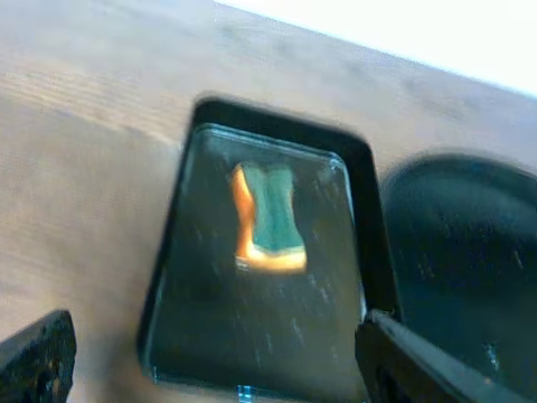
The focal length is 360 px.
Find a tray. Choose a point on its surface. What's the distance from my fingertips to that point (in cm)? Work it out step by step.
Where the fingertips would meet: pixel (213, 331), depth ≈ 9.5 cm
Tray: pixel (180, 279), depth ≈ 28.7 cm
Forward = object depth - fingertip depth = 28.7 - 9.5 = 19.2 cm
Right of the fingertips ≈ -2.8 cm
Down from the fingertips ≈ 2.7 cm
Distance = √(forward² + right² + down²) = √(19.2² + (-2.8)² + 2.7²) = 19.6 cm
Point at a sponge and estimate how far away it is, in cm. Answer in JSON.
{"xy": [270, 218], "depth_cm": 30.1}
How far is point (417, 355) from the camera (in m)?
0.07
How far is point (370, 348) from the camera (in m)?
0.09
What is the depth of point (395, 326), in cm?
8.1
